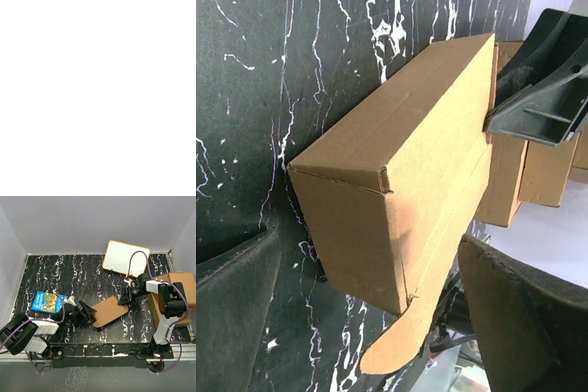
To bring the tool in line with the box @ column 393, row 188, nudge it right.
